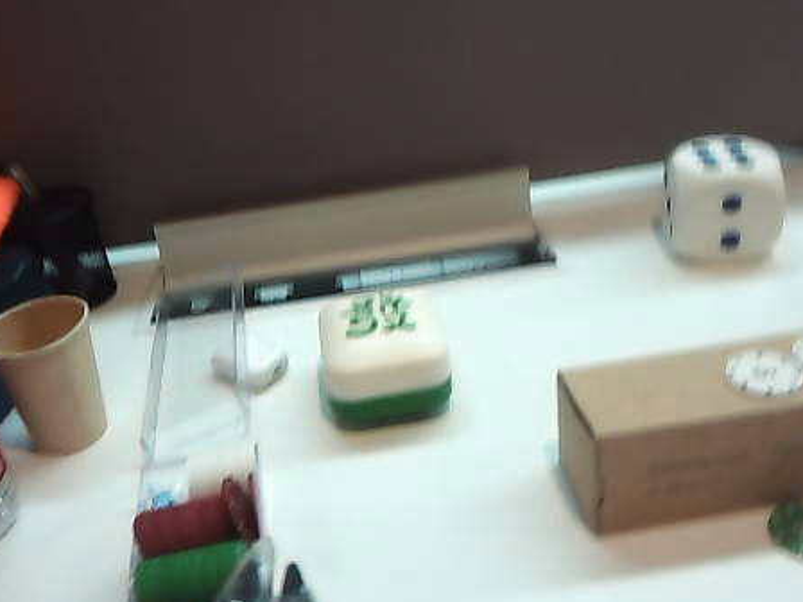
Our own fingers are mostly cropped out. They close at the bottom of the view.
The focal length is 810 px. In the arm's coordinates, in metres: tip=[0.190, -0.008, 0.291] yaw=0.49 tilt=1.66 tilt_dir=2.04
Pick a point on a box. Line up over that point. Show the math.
Box: at (664, 443)
Spot straight below the gripper: below the picture
Gap right in the picture ≈ 0.139 m
Gap up in the picture ≈ 0.283 m
Picture right, in the arm's axes = (cos(yaw), sin(yaw)) = (cos(0.49), sin(0.49)) = (0.882, 0.471)
Picture up, in the arm's axes = (-sin(yaw), cos(yaw)) = (-0.471, 0.882)
Move = gap right · picture right + gap up · picture up = 0.139 · (0.882, 0.471) + 0.283 · (-0.471, 0.882) = (-0.011, 0.315) m
New position = tip + move = (0.190, -0.008) + (-0.011, 0.315) = (0.179, 0.307) m
Length of the move = √((-0.011)² + 0.315²) = 0.315 m
Already lined up (within 0.02 m)? 0.315 ≥ 0.02, so no
